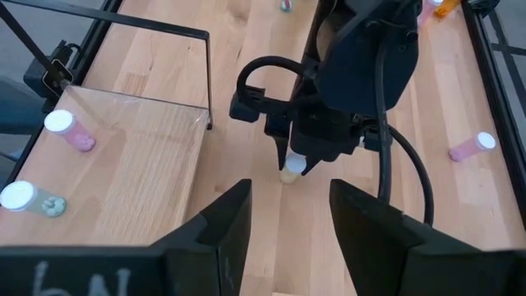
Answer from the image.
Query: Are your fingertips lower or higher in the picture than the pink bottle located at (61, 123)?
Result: In the picture, the fingertips appear lower than the pink bottle located at (61, 123).
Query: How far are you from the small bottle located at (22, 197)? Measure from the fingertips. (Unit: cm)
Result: Distance is 26.6cm.
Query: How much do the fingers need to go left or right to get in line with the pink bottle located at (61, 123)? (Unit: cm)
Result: 21.9cm left, roughly.
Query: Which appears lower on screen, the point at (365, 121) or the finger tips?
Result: In the image, the finger tips appear lower than the point at (365, 121).
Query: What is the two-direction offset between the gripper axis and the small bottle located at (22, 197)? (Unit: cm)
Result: It's 22.9cm left and 7.3cm down.
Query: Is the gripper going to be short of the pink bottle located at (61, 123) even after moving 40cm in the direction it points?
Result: no
